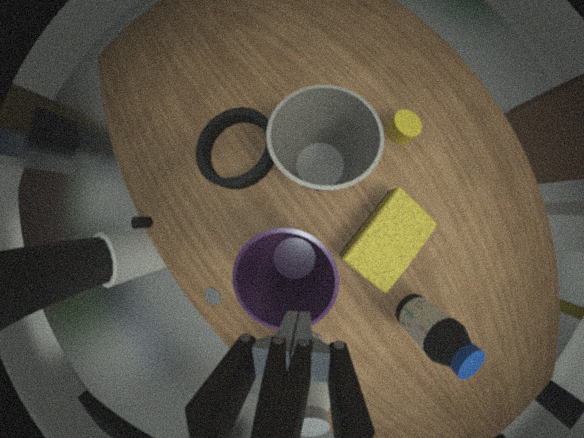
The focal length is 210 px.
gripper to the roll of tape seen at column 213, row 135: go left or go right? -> Left
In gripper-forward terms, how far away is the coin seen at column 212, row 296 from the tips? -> Roughly 11.2 cm
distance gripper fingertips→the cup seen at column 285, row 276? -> Roughly 11.9 cm
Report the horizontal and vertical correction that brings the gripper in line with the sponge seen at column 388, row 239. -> 8.3 cm to the right, then 4.0 cm up
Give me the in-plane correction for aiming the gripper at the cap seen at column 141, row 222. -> 21.4 cm to the left, then 6.0 cm up
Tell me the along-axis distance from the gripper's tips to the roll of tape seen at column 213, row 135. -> Roughly 11.1 cm
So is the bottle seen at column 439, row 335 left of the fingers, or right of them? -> Right
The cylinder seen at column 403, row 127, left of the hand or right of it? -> Right
